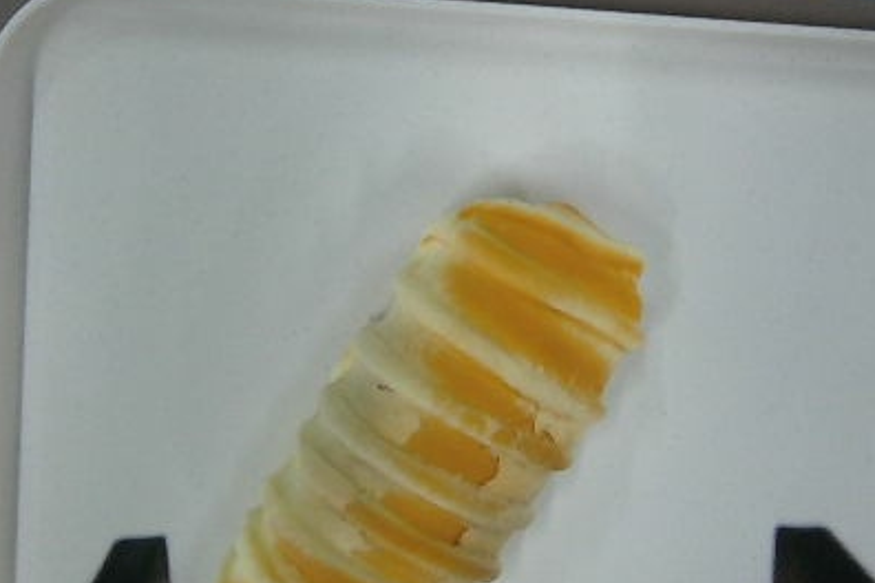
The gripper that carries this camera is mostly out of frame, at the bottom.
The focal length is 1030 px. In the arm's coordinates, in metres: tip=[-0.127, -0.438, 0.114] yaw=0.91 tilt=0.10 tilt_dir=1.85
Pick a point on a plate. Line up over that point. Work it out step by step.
Plate: at (219, 162)
Where the gripper would land: (414, 401)
Offset right in the picture ≈ -0.051 m
Offset up in the picture ≈ 0.061 m
Picture right, in the arm's axes = (cos(yaw), sin(yaw)) = (cos(0.91), sin(0.91)) = (0.614, 0.790)
Picture up, in the arm's axes = (-sin(yaw), cos(yaw)) = (-0.790, 0.614)
Move = offset right × picture right + offset up × picture up = -0.051 × (0.614, 0.790) + 0.061 × (-0.790, 0.614) = (-0.080, -0.003) m
Goal = tip + move = (-0.127, -0.438) + (-0.080, -0.003) = (-0.207, -0.441) m
Length of the move = √((-0.080)² + (-0.003)²) = 0.080 m
Lined up already (within 0.02 m)? 0.080 ≥ 0.02, so no
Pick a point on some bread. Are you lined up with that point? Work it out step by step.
Bread: at (465, 394)
Where the gripper would land: (414, 401)
Offset right in the picture ≈ 0.012 m
Offset up in the picture ≈ 0.002 m
Picture right, in the arm's axes = (cos(yaw), sin(yaw)) = (cos(0.91), sin(0.91)) = (0.614, 0.790)
Picture up, in the arm's axes = (-sin(yaw), cos(yaw)) = (-0.790, 0.614)
Move = offset right × picture right + offset up × picture up = 0.012 × (0.614, 0.790) + 0.002 × (-0.790, 0.614) = (0.006, 0.011) m
Goal = tip + move = (-0.127, -0.438) + (0.006, 0.011) = (-0.121, -0.427) m
Length of the move = √(0.006² + 0.011²) = 0.013 m
Lined up (within 0.02 m)? 0.013 < 0.02, so yes
